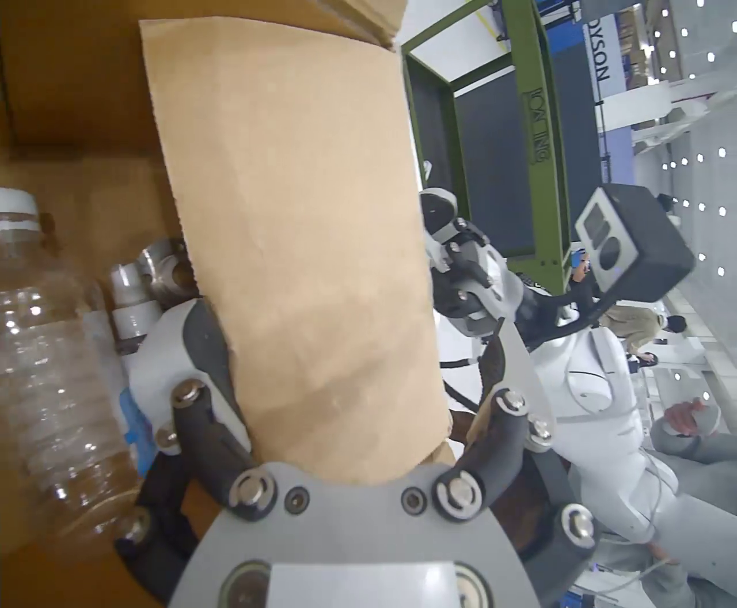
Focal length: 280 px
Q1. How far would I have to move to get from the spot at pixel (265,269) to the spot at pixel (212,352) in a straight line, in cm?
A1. 3.9 centimetres

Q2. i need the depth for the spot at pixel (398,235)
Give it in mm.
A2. 148 millimetres

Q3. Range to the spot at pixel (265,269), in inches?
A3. 4.5 inches

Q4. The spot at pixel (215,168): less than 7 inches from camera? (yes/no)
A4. yes

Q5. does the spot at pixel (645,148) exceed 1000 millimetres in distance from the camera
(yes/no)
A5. yes

